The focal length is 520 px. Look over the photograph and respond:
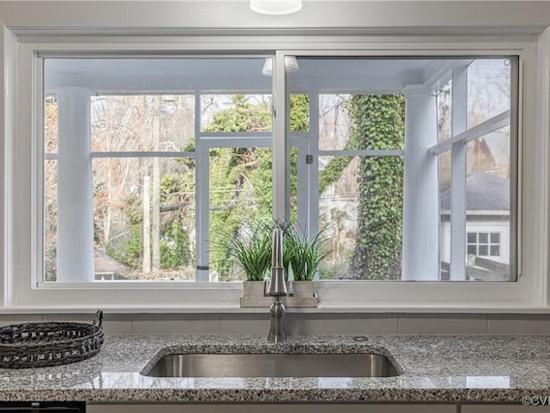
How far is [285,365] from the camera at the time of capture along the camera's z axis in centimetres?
168

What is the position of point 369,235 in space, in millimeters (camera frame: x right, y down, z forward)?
(347, 105, 1903)

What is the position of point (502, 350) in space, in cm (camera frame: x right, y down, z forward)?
(70, 44, 159)

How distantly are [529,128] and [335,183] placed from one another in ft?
2.36

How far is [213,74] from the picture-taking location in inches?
75.0

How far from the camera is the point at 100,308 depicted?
1797 millimetres

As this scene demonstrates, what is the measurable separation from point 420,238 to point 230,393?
0.98 meters

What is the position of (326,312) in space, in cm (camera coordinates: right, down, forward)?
(18, 37, 179)

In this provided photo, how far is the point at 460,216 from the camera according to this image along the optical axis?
1.90 metres

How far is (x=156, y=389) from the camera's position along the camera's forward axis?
1.24 m

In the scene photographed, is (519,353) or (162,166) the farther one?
(162,166)

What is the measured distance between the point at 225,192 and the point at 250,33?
0.57 m

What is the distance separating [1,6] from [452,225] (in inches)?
69.3

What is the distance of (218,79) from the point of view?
190 cm

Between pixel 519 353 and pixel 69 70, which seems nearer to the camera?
pixel 519 353

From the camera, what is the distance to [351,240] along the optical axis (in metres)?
1.90

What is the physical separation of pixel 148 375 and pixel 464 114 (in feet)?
4.63

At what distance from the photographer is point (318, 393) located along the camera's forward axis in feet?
4.05

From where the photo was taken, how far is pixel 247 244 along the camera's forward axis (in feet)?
6.18

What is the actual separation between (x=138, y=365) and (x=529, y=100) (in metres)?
1.58
